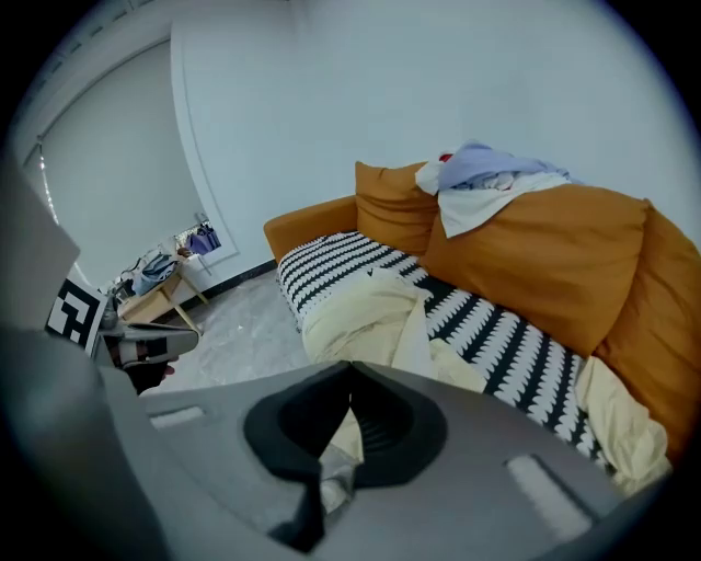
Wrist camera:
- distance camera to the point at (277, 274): 73.2cm
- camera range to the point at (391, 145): 69.2cm
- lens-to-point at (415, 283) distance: 43.3cm
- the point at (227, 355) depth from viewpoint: 75.4cm
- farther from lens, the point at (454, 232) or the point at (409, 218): the point at (409, 218)
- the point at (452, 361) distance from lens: 22.9cm
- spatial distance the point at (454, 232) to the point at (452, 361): 26.1cm
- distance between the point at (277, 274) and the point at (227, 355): 57.9cm
